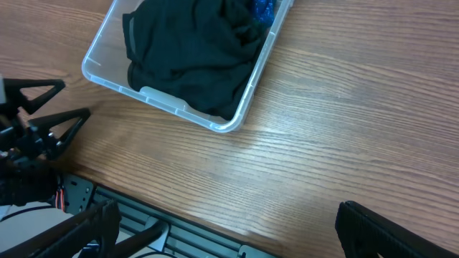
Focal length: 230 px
Operator: What lateral and vertical jog brings the TCP onto the line toward the sparkly garment @ <267, 18>? Measure in millimeters.
Robot: Right 65 millimeters; up 78 millimeters
Operator: The container @ <105, 61>, left of the hand or right of it?
Robot: Left
Operator: Determine if the end effector, advanced 800 millimeters along its pointing direction, would still be short of the sparkly garment @ <267, 18>. Reply YES or NO.
Robot: NO
Operator: On the wrist camera, does the arm need to shift up or down to be pointed dead at the container @ <105, 61>?
Robot: Up
Operator: Find the distance between the container @ <105, 61> and the camera. Measure in millimeters.
Robot: 398 millimeters
